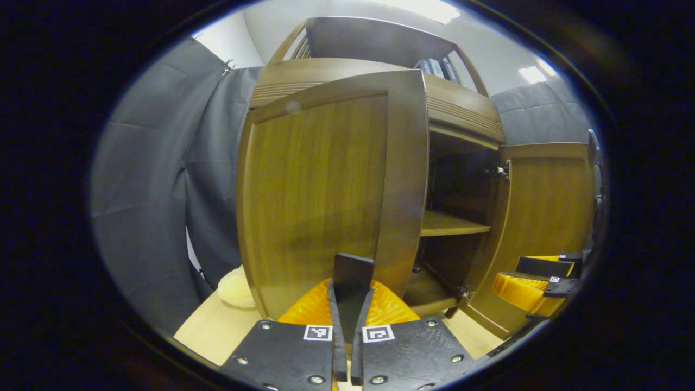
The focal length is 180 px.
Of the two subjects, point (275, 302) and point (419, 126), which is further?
point (275, 302)

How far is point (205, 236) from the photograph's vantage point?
665mm

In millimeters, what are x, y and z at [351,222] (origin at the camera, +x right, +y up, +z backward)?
(6, -29, -179)

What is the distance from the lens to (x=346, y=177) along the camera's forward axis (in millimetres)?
178

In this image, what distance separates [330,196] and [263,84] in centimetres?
29.3

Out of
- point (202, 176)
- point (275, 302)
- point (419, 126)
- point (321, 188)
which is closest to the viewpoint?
point (419, 126)

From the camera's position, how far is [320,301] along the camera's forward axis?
0.100m

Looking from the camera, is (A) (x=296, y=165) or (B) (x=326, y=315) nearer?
(B) (x=326, y=315)

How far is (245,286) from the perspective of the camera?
1.290 feet

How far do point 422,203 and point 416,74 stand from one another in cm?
14.7

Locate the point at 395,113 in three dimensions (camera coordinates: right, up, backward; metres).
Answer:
(0.047, 0.090, -0.139)

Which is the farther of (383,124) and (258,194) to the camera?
(258,194)

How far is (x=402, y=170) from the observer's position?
0.143 metres

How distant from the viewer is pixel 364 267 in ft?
0.364

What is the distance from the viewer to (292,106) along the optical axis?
0.652 feet

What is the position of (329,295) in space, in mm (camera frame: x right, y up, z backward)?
(-11, -81, -108)

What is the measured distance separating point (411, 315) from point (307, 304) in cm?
6.7

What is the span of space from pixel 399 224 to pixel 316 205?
0.097 meters

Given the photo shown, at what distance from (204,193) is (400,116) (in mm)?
909

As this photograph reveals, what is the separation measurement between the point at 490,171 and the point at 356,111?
0.389 meters

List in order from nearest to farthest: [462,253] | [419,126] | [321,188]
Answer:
[419,126]
[321,188]
[462,253]

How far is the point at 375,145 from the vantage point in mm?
159

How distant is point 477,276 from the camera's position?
0.326 m
